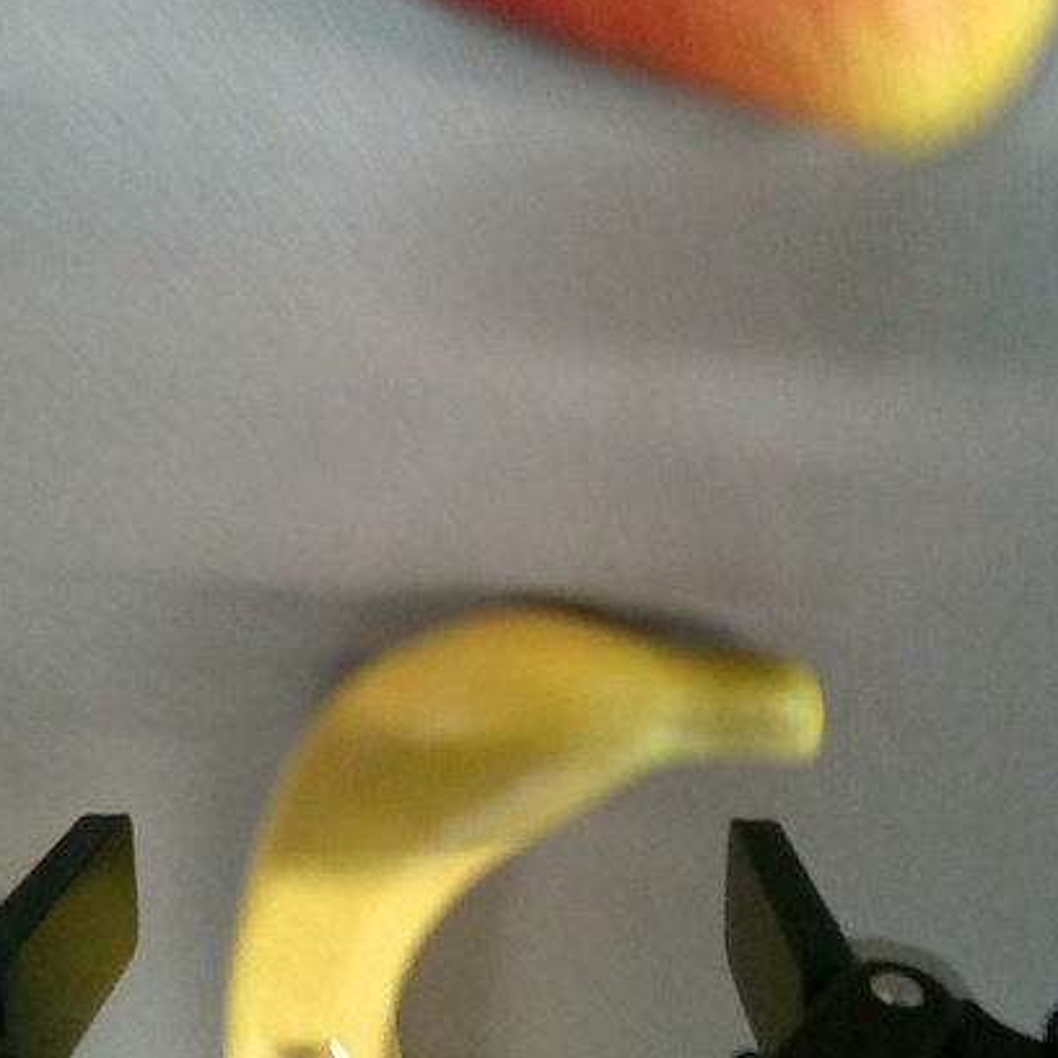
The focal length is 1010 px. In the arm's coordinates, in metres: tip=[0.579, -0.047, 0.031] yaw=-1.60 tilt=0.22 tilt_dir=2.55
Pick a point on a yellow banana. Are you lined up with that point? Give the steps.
Yellow banana: at (493, 727)
Going straight down, the gripper lands at: (434, 858)
Offset right in the picture: about 0.010 m
Offset up in the picture: about 0.023 m
Picture right, in the arm's axes = (cos(yaw), sin(yaw)) = (cos(-1.60), sin(-1.60)) = (-0.029, -1.000)
Picture up, in the arm's axes = (-sin(yaw), cos(yaw)) = (1.000, -0.029)
Move = offset right * picture right + offset up * picture up = 0.010 * (-0.029, -1.000) + 0.023 * (1.000, -0.029) = (0.023, -0.011) m
Goal = tip + move = (0.579, -0.047) + (0.023, -0.011) = (0.602, -0.058) m
Distance to move = sqrt(0.023^2 + (-0.011)^2) = 0.025 m
Lined up (within 0.02 m)? 0.025 >= 0.02, so no
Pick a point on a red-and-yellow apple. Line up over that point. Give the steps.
Red-and-yellow apple: at (880, 1)
Going straight down, the gripper lands at: (434, 858)
Offset right in the picture: about 0.058 m
Offset up in the picture: about 0.126 m
Picture right, in the arm's axes = (cos(yaw), sin(yaw)) = (cos(-1.60), sin(-1.60)) = (-0.029, -1.000)
Picture up, in the arm's axes = (-sin(yaw), cos(yaw)) = (1.000, -0.029)
Move = offset right * picture right + offset up * picture up = 0.058 * (-0.029, -1.000) + 0.126 * (1.000, -0.029) = (0.124, -0.062) m
Goal = tip + move = (0.579, -0.047) + (0.124, -0.062) = (0.703, -0.109) m
Distance to move = sqrt(0.124^2 + (-0.062)^2) = 0.139 m
Lined up before moving (within 0.02 m)? 0.139 >= 0.02, so no
